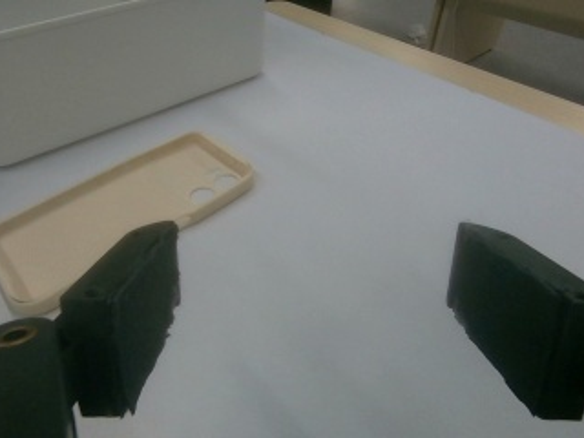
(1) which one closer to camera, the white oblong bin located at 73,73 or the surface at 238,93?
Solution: The white oblong bin located at 73,73
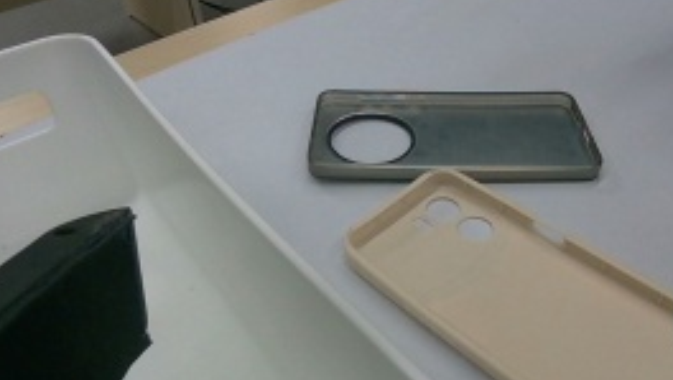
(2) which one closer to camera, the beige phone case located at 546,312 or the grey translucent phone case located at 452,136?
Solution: The beige phone case
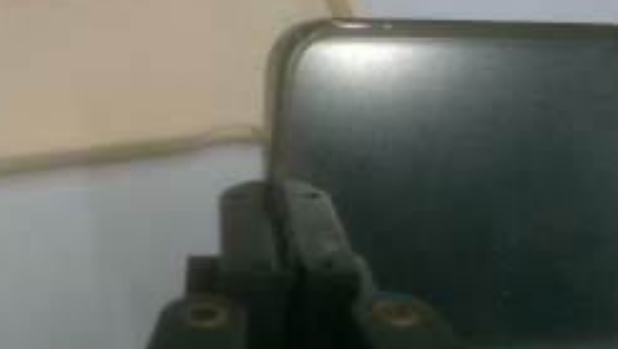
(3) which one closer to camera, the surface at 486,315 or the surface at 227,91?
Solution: The surface at 486,315
